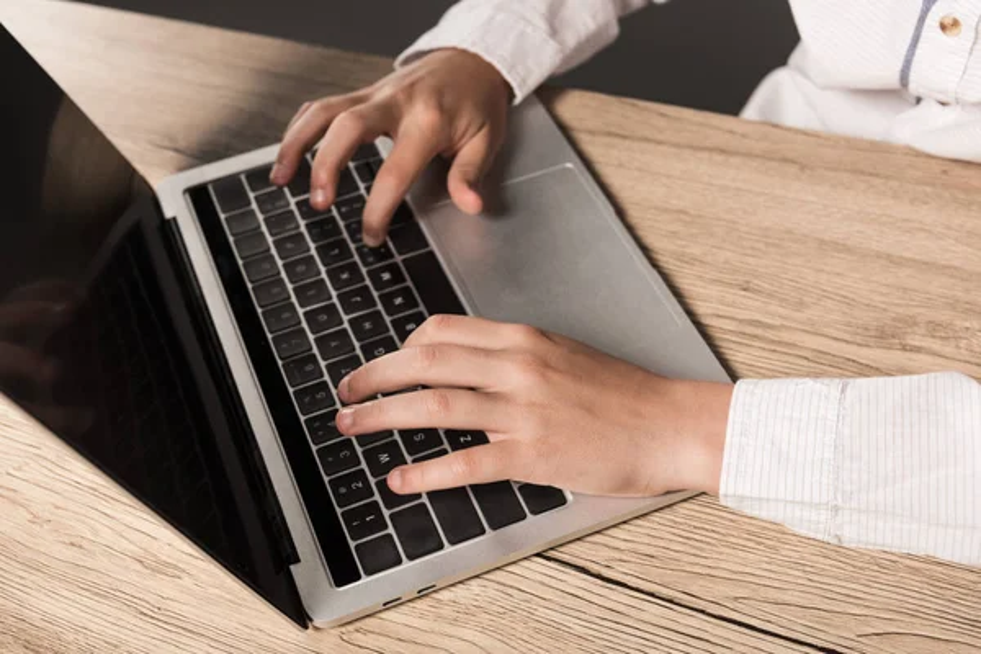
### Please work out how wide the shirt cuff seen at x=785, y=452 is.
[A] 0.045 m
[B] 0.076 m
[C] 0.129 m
B

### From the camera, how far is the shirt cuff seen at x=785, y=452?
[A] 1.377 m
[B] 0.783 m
B

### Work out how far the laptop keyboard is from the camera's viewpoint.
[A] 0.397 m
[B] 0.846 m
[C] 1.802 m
B

